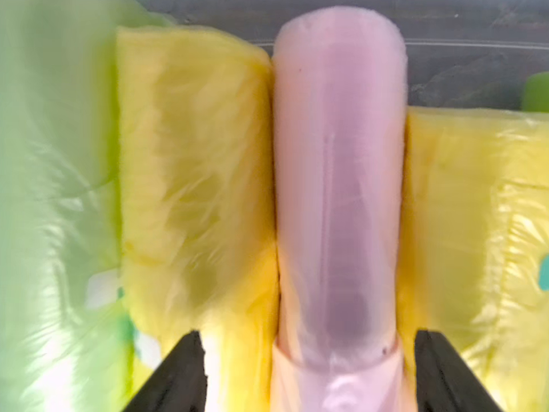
(1) How far is the surface at column 143, row 150 to the surface at column 178, row 235?
Solution: 1.0 inches.
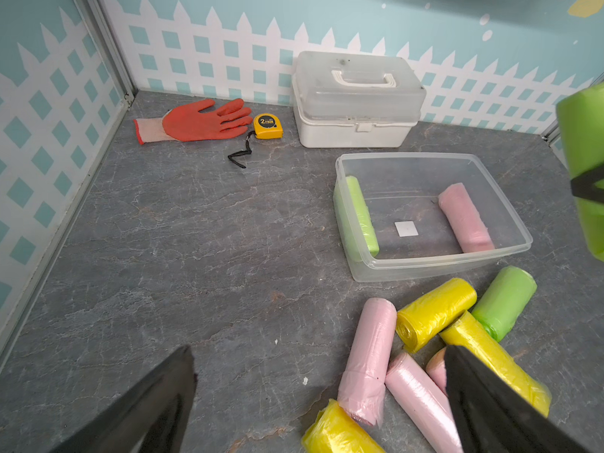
(2) How far is the surface at column 402, row 342 to the surface at column 429, row 47?
Solution: 23.8 inches.
